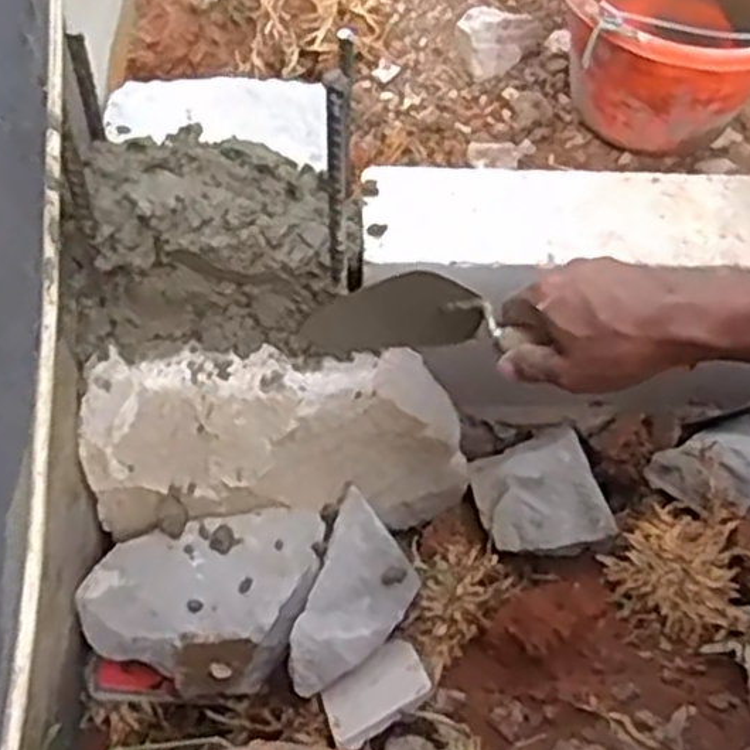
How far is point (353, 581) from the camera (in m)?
0.695
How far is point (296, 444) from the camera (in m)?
0.709
